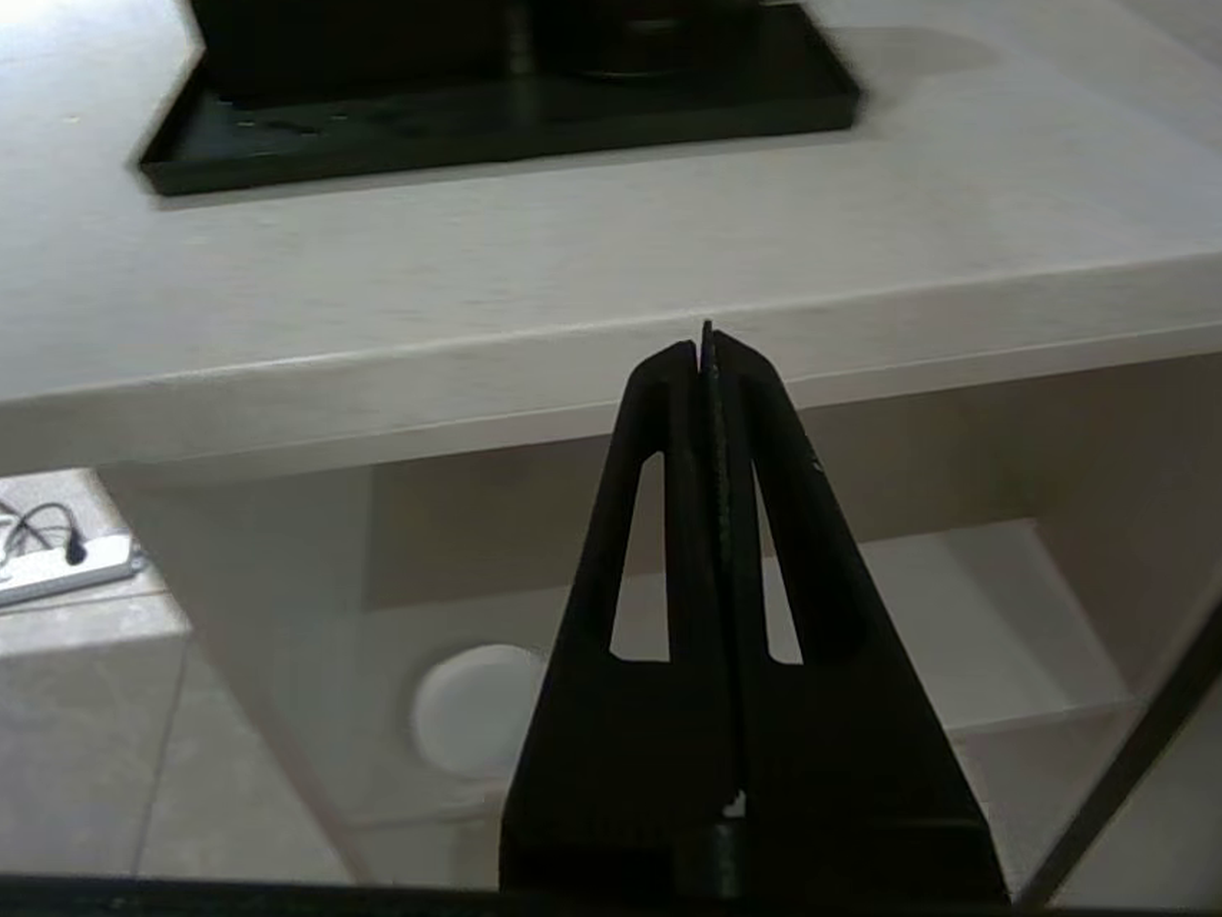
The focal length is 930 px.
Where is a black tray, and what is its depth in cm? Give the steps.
Location: (516, 116)
Edges: (156, 130), (841, 62)
Apparent span = sqrt((841 - 156)^2 + (130 - 62)^2) = 688 px
True span: about 35.0 cm
Distance from the camera = focal length * true span / apparent span = 930 * 35.0 / 688 = 47.3 cm
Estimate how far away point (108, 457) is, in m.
0.347
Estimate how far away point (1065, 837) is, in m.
0.772
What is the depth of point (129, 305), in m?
0.373
